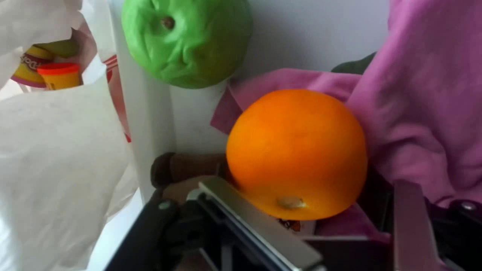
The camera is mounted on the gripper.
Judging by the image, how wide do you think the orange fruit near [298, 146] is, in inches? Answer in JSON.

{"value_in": 2.7}

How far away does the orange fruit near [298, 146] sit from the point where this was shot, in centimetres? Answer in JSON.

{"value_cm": 12.0}

